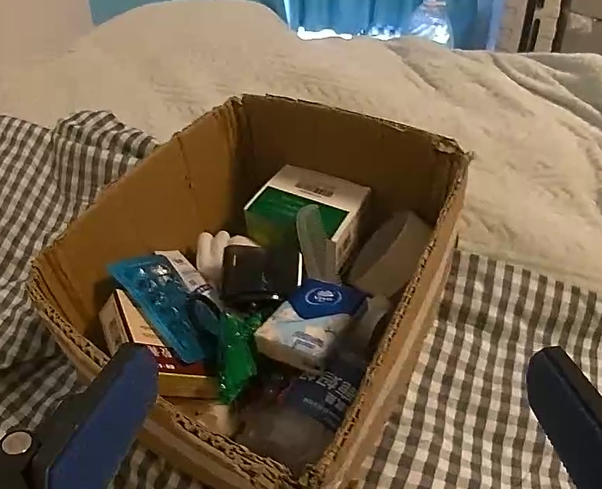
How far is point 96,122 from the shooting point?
1.680 feet

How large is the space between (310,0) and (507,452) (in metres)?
2.37

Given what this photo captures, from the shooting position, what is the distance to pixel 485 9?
181.5cm

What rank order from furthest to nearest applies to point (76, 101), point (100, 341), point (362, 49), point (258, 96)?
point (362, 49), point (76, 101), point (258, 96), point (100, 341)

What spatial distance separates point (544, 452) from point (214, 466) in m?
0.27

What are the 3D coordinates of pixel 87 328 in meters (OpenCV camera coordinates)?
(-0.162, 0.064, 0.309)

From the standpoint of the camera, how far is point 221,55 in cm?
69.2

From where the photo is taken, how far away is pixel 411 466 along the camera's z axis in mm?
299

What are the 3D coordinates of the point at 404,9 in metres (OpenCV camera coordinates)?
(0.514, -1.213, 2.046)

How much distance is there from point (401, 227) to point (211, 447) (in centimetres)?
25.2

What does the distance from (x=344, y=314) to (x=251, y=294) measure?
0.08m

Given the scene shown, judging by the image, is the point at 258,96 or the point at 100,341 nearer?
the point at 100,341

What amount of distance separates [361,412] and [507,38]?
1.97 meters

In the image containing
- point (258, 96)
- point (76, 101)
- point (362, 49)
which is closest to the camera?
point (258, 96)

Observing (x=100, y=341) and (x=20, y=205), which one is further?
(x=20, y=205)

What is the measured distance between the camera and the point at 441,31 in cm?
163.7

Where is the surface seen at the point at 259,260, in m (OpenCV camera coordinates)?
(-0.033, 0.013, 0.361)

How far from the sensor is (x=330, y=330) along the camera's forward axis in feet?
0.96

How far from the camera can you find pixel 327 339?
28.7 centimetres

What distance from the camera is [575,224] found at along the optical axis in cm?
44.1

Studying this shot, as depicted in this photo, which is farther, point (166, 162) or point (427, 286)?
point (166, 162)

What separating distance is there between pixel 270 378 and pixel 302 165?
199 mm

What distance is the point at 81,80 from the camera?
0.61 meters
